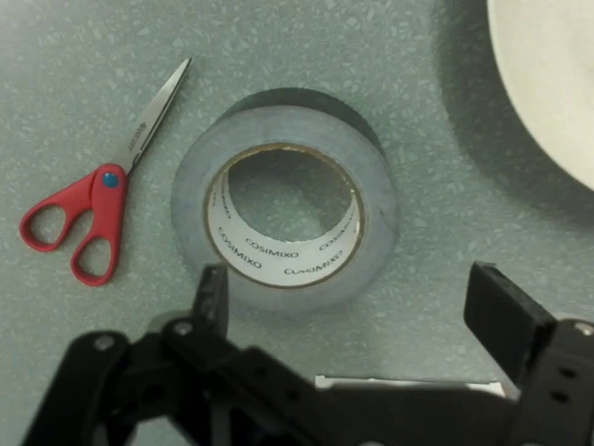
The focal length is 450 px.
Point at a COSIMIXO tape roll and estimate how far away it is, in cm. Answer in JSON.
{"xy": [289, 276], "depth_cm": 25.6}
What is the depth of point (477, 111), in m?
0.24
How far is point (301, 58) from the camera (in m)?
0.24
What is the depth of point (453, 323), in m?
0.30
